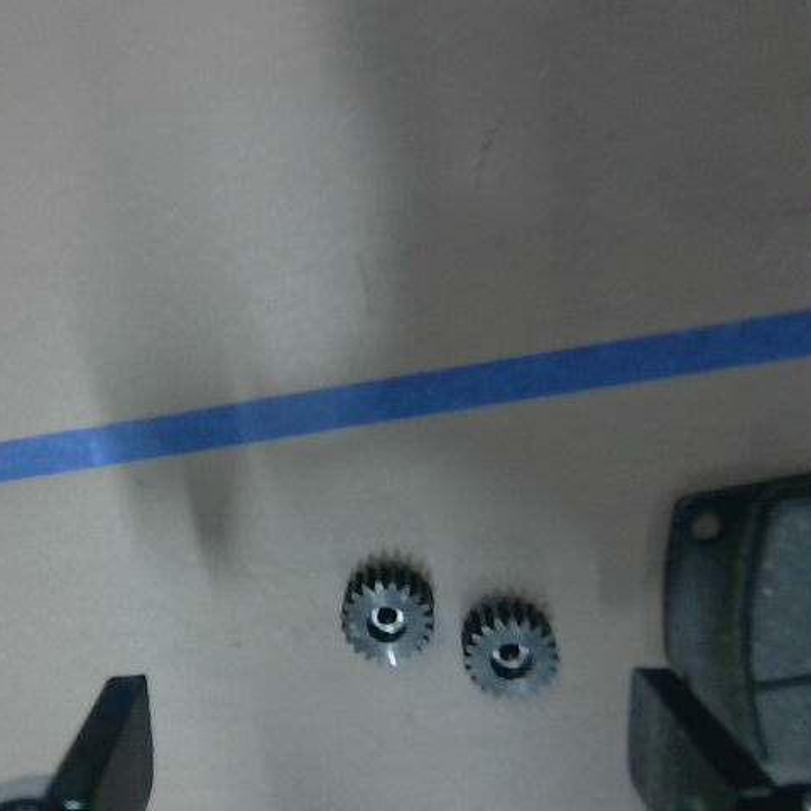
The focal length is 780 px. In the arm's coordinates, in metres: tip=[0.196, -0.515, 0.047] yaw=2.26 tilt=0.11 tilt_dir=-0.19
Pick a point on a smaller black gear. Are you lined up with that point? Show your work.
Smaller black gear: pixel (509, 642)
Spot straight below the gripper: (387, 605)
Offset right in the image ≈ 0.031 m
Offset up in the image ≈ -0.010 m
Image right, in the arm's axes = (cos(yaw), sin(yaw)) = (cos(2.26), sin(2.26)) = (-0.636, 0.772)
Image up, in the arm's axes = (-sin(yaw), cos(yaw)) = (-0.772, -0.636)
Move = offset right · image right + offset up · image up = 0.031 · (-0.636, 0.772) + (-0.010) · (-0.772, -0.636) = (-0.012, 0.030) m
Target = tip + move = (0.196, -0.515) + (-0.012, 0.030) = (0.184, -0.485) m
Distance to move = √((-0.012)² + 0.030²) = 0.032 m
Lined up (within 0.02 m)? 0.032 ≥ 0.02, so no
